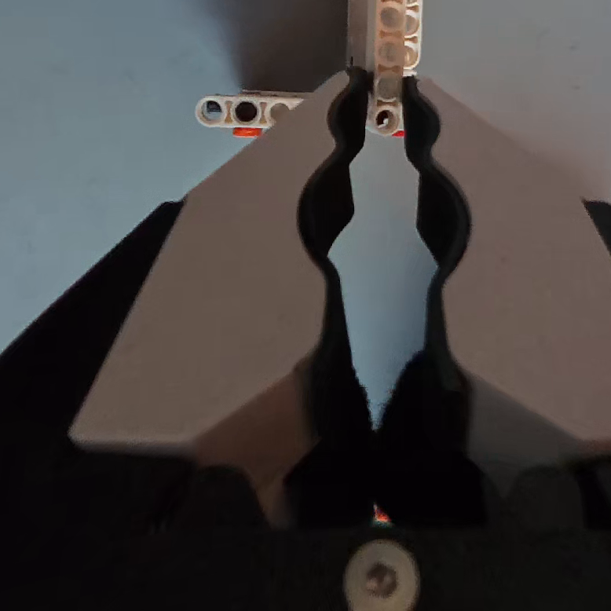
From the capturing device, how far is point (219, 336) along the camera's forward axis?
8.0 cm

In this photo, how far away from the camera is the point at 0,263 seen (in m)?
0.24

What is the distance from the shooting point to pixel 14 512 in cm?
6.9

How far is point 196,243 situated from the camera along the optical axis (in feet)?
0.30

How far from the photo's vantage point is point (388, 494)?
0.30 meters

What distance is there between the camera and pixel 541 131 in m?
0.27
